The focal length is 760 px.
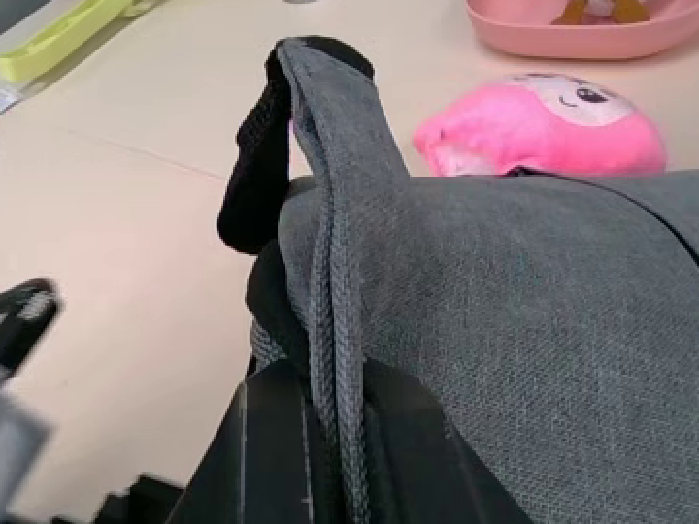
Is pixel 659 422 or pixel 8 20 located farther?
pixel 8 20

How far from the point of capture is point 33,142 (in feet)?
1.78

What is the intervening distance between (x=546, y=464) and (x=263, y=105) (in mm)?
75

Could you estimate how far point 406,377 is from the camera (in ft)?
0.27

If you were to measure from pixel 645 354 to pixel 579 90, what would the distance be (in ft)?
0.86

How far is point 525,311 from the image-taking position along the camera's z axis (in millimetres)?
128

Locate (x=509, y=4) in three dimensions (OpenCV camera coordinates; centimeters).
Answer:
(9.7, -15.9, 49.9)

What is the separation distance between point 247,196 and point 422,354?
0.05 m

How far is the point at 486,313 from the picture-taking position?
0.13 metres

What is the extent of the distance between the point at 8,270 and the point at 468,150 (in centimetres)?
26.0

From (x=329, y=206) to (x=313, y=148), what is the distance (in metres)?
0.02

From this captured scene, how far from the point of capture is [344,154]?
103 millimetres

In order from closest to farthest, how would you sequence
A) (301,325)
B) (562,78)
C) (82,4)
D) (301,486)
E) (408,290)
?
(301,486), (301,325), (408,290), (562,78), (82,4)

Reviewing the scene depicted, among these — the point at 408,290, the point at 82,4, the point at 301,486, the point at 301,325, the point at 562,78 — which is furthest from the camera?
the point at 82,4

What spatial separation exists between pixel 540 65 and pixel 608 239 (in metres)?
0.33

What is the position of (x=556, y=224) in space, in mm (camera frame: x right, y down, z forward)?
(40, -7, 158)

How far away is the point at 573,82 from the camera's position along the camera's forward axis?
373 mm

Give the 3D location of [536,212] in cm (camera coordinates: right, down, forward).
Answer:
(3.7, -1.0, 16.1)

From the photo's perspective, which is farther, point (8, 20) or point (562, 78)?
point (8, 20)

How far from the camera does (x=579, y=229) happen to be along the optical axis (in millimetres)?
158

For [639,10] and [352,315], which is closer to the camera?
[352,315]

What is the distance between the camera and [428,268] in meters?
0.13

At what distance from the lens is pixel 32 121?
56.9 cm
